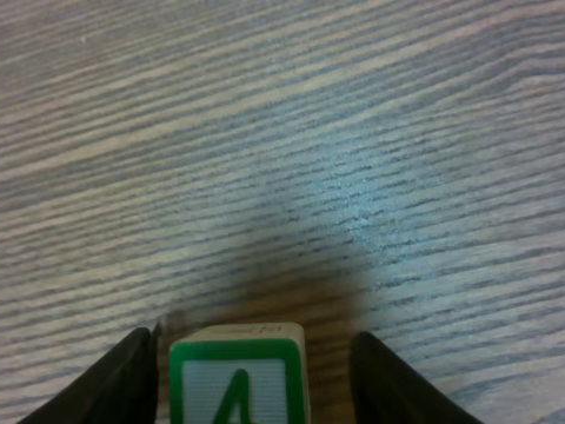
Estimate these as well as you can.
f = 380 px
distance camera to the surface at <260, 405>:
8.1 cm
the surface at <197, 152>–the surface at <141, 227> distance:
3.0 cm
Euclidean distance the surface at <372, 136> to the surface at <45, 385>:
12.8 cm
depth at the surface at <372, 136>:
12.0 cm
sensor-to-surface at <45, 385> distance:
11.4 cm
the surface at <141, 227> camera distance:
12.0 cm
